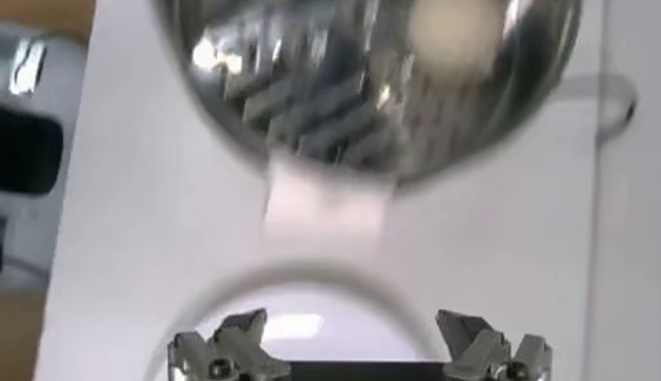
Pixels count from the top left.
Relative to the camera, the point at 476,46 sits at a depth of 34 cm.
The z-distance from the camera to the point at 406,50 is 36 cm.
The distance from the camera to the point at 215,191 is 48 cm.
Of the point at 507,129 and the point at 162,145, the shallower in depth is the point at 507,129.
